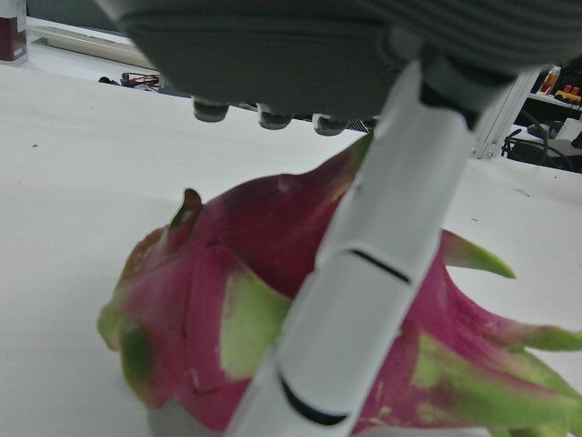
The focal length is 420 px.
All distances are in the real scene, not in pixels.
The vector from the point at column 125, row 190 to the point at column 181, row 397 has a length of 206 mm.
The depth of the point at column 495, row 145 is 611 mm.
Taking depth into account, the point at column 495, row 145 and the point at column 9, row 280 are 609 mm apart.
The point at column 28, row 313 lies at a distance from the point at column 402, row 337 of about 170 mm.
